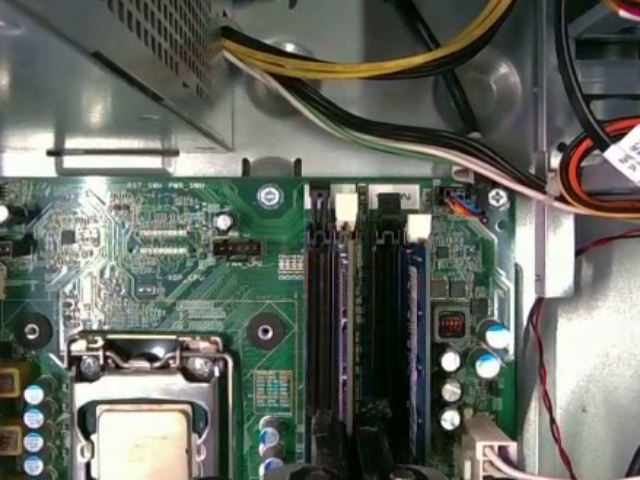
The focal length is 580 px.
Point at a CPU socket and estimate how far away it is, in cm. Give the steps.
Pixel: (153, 396)
Opposite edges: (71, 432), (234, 428)
Apparent span = sqrt((234 - 71)^2 + (432 - 428)^2) = 163 px
Real span: about 5.1 cm
Depth = focal length * real span / apparent span = 580 * 5.1 / 163 = 18.1 cm
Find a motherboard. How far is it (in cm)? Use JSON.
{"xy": [75, 347], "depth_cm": 18.3}
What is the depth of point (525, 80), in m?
0.194
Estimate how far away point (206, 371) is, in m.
0.183
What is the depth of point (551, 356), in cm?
19.9
